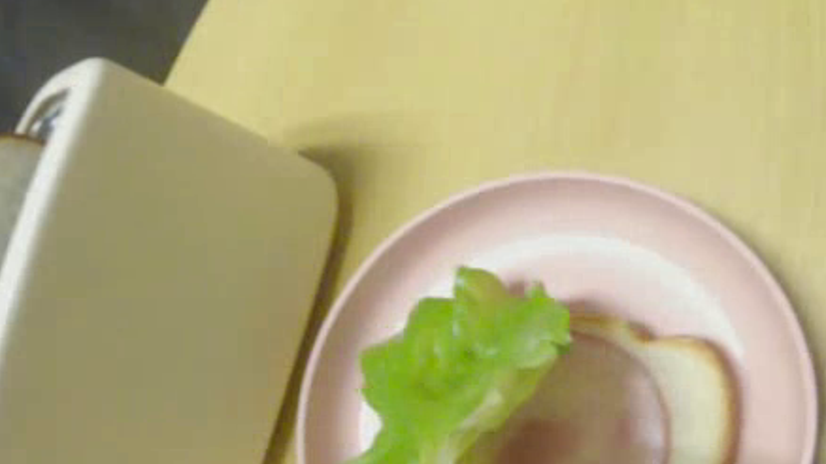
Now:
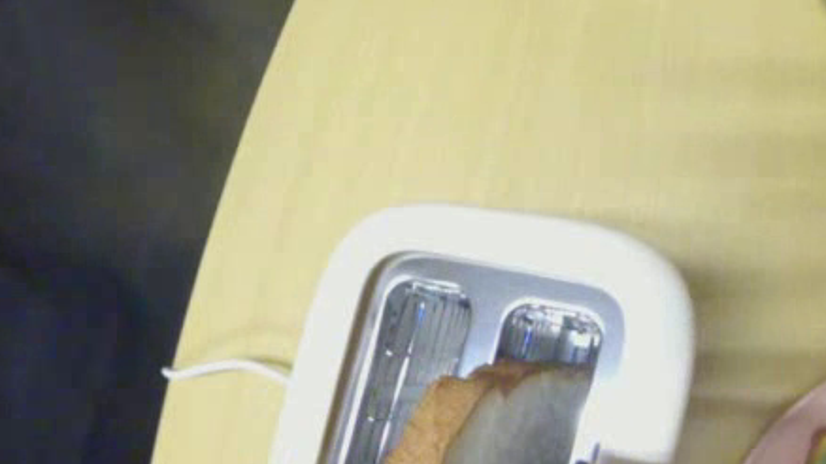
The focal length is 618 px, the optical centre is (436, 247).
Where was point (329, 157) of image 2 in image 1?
hidden
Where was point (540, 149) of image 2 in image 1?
[293, 82]
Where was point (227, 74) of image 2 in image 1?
hidden
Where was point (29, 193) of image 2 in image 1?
hidden
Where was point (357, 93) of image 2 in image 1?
[214, 67]
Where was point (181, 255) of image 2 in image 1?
hidden
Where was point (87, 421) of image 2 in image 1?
hidden
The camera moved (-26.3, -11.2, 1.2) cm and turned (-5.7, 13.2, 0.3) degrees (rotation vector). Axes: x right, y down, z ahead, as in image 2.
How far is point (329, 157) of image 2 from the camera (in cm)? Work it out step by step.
In image 1: hidden, so can't triangulate
Depth by eye ≈ 42.8 cm
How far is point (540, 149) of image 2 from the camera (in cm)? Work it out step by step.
In image 1: (293, 82)
Lens distortion: too large to triangulate
Depth by eye ≈ 36.9 cm
